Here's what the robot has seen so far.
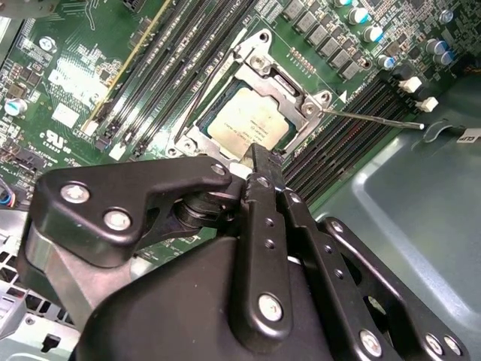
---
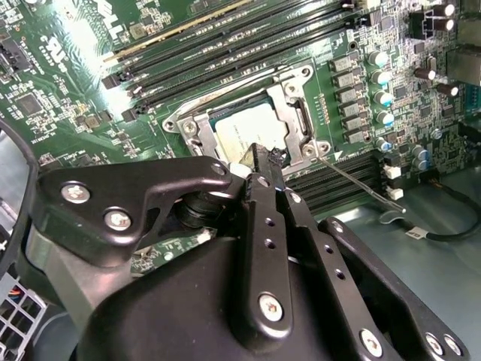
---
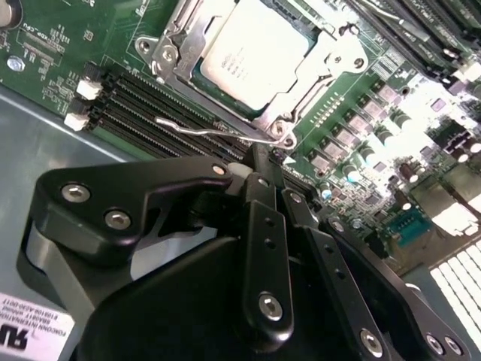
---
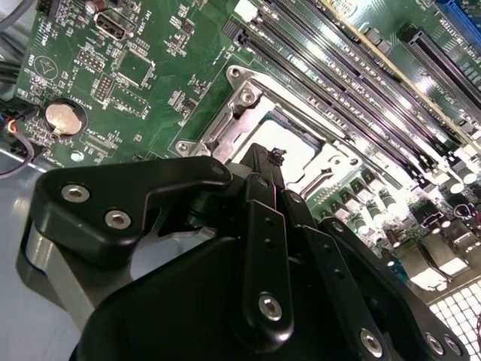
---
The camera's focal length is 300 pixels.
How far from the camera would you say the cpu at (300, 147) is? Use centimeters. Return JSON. {"value_cm": 17.8}
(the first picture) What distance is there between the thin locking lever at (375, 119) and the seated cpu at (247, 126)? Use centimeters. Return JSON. {"value_cm": 7.9}
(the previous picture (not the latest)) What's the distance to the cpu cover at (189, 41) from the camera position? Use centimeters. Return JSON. {"value_cm": 14.1}
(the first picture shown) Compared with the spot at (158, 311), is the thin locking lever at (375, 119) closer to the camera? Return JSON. {"value": false}
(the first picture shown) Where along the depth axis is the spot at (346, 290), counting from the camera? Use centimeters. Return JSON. {"value_cm": 8.0}
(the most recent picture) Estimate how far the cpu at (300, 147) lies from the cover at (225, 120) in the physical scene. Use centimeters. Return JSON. {"value_cm": 4.7}
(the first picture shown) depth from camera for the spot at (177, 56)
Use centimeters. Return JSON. {"value_cm": 17.5}
